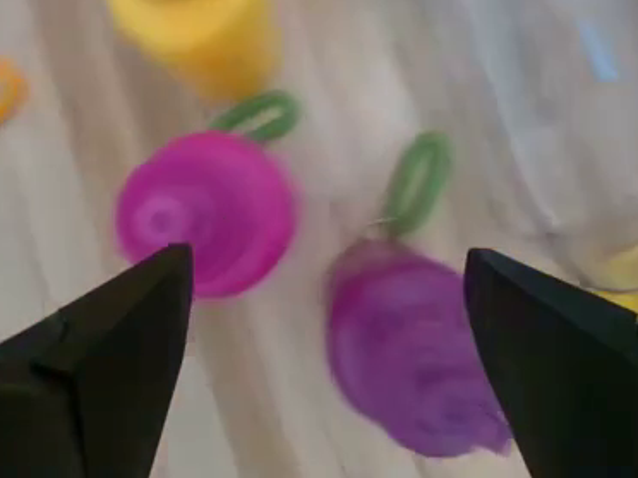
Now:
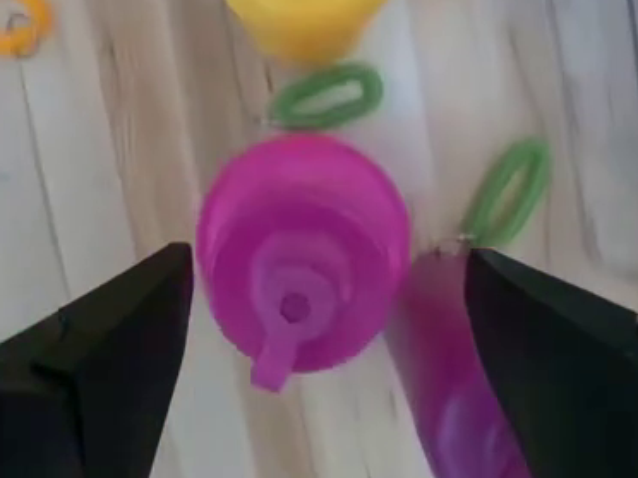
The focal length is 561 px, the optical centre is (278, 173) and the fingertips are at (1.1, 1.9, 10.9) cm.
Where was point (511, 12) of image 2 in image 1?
[396, 33]
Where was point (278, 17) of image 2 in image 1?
[168, 53]
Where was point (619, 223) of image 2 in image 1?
[519, 193]
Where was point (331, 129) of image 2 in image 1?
[259, 145]
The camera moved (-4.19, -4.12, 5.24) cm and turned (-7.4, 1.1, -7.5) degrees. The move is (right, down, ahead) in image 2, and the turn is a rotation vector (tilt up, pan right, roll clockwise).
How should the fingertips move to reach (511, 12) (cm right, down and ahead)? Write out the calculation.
In image 1: (396, 33)
Lens distortion: small
With the camera's turn undone = (396, 33) rotated by (7.4, -1.1, 7.5) degrees = (412, -29)
Shift in x = 412 - 511 = -99 px
Pixels from centre = 412 - 278 = 134 px
Depth = (focal length * move right - pixels from centre * move ahead) / shift = (561 * (-4.19) - 134 * 5.24) / (-99) = (-2350.59 - 702.16) / (-99) = -3052.75 / (-99) = 30.8 cm
Right of the camera = (x - centre x) * depth / focal length = (511 - 278) * 30.8 / 561 = 12.8 cm
Down from the camera = (y - centre y) * depth / focal length = (12 - 173) * 30.8 / 561 = -8.8 cm
Offset = (right, down, depth) - fingertips = (12.8, -8.8, 30.8) - (1.1, 1.9, 10.9) = (11.7, -10.7, 19.9) cm
Is that point where the fingertips would close? no
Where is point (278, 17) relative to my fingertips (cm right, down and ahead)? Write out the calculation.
In image 1: (168, 53)
Lens distortion: small
With the camera's turn undone = (168, 53) rotated by (7.4, -1.1, 7.5) degrees = (174, -41)
Shift in x = 174 - 278 = -104 px
Pixels from centre = 174 - 278 = -104 px
Depth = (focal length * move right - pixels from centre * move ahead) / shift = (561 * (-4.19) - (-104) * 5.24) / (-104) = (-2350.59 - (-544.96)) / (-104) = -1805.63 / (-104) = 17.4 cm
Right of the camera = (x - centre x) * depth / focal length = (278 - 278) * 17.4 / 561 = 0.0 cm
Down from the camera = (y - centre y) * depth / focal length = (17 - 173) * 17.4 / 561 = -4.8 cm
Offset = (right, down, depth) - fingertips = (0.0, -4.8, 17.4) - (1.1, 1.9, 10.9) = (-1.1, -6.7, 6.5) cm
Is that point where the fingertips would close? no
